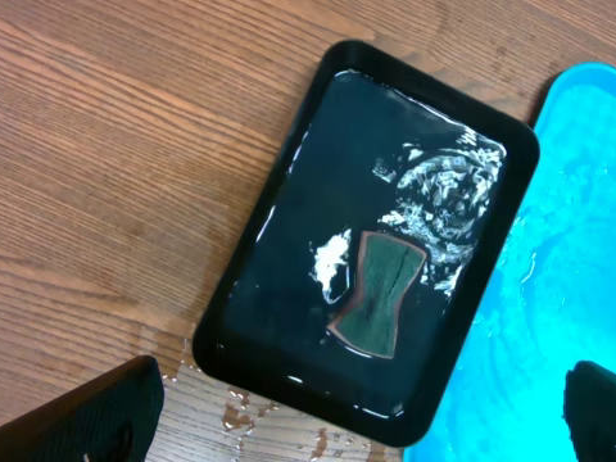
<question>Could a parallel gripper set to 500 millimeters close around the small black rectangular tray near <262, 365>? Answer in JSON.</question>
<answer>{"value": true}</answer>
